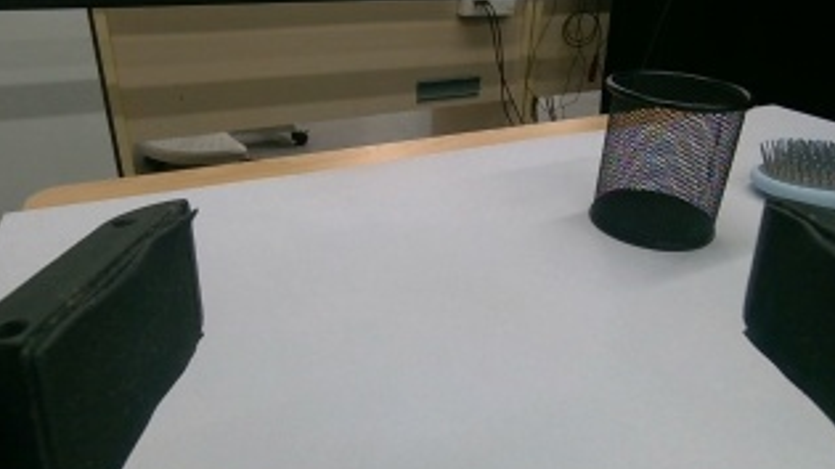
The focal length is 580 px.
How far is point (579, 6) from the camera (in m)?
1.785
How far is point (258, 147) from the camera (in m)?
2.219
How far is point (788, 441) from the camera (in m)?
0.230
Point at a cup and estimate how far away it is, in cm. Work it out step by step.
Pixel: (674, 123)
Edge pixels: (603, 150), (728, 171)
Apparent size = sqrt((728 - 603)^2 + (171 - 150)^2) = 127 px
Actual size: about 7.6 cm
Distance = focal length * actual size / apparent size = 580 * 7.6 / 127 = 34.7 cm
